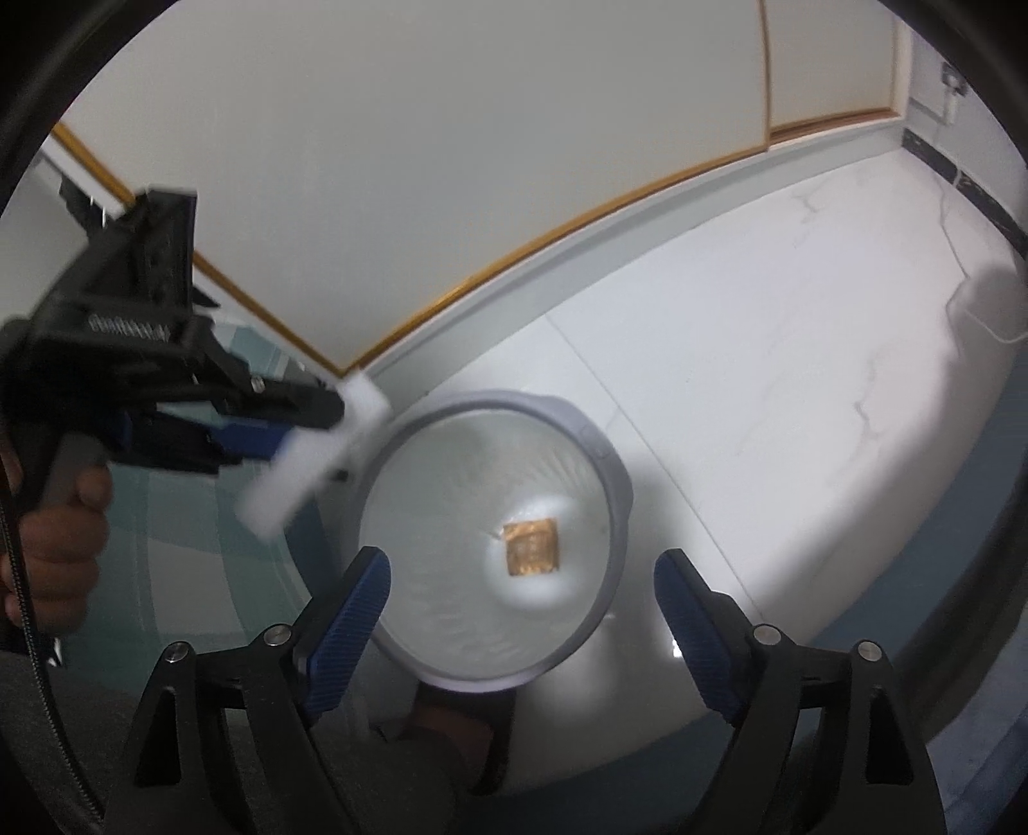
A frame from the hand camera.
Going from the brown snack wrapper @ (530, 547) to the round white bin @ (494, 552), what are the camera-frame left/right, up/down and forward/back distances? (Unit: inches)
1.6 to the left, 0.3 down, 0.2 forward
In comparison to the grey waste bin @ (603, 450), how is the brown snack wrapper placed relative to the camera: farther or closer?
farther
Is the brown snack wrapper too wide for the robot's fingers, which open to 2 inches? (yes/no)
Yes
